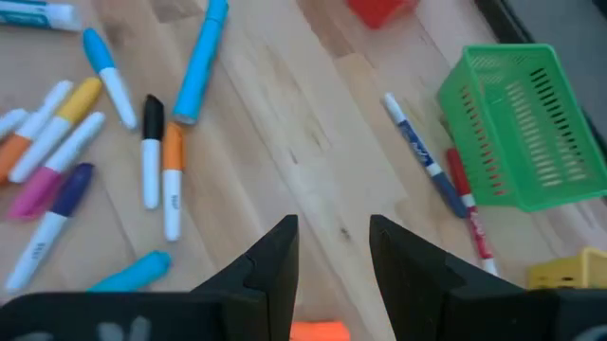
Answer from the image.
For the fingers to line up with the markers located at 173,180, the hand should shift 10.6 centimetres left.
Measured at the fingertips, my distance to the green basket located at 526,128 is 32.2 centimetres.
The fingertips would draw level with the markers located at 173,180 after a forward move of 11.1 centimetres.
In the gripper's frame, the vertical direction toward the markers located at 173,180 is down.
